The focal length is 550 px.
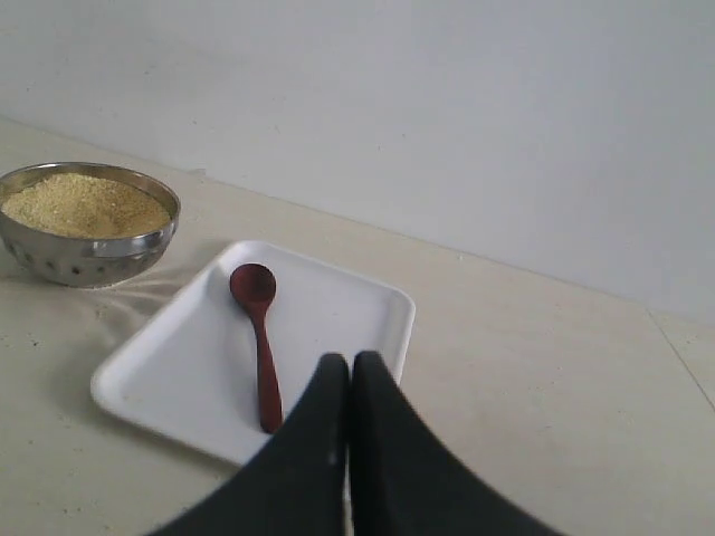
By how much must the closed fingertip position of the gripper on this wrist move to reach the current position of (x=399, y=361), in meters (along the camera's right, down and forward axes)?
(0.038, 0.065, 0.339)

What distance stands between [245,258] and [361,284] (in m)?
0.120

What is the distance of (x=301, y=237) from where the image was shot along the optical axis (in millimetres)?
623

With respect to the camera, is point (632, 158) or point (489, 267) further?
point (489, 267)

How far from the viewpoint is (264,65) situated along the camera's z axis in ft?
2.048

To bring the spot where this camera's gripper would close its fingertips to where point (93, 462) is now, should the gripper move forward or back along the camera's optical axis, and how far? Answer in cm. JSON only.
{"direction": "forward", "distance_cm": 20.0}

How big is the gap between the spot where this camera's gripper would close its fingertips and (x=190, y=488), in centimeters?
24.8

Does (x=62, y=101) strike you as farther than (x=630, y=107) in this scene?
Yes

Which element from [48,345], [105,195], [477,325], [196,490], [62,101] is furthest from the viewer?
[62,101]

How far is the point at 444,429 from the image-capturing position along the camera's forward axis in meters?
0.417

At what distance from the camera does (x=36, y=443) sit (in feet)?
1.054

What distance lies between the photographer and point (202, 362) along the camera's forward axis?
1.346 feet

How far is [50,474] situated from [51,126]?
52.4cm

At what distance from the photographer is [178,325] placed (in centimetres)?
43.8

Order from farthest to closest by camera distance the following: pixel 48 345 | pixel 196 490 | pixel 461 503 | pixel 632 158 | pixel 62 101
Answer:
pixel 62 101 > pixel 632 158 > pixel 48 345 > pixel 196 490 > pixel 461 503

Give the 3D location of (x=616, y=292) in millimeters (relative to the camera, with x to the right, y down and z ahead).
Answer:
(327, 59, 694)

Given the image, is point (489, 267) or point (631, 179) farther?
point (489, 267)

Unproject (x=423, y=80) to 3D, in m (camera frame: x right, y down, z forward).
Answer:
(0.076, -0.180, 0.607)

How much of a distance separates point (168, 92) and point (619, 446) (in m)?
0.592

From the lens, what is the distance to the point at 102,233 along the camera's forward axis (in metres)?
0.461

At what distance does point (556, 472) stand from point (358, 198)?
384 mm

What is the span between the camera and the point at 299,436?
0.271 ft

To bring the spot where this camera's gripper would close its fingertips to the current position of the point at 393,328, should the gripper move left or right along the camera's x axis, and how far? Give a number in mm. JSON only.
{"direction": "right", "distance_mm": 37}

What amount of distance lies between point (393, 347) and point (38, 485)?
0.909ft

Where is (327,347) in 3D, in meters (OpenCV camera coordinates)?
(-0.023, 0.087, 0.462)

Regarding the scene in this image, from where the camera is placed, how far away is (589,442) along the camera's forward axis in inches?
17.66

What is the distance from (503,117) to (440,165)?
0.087 metres
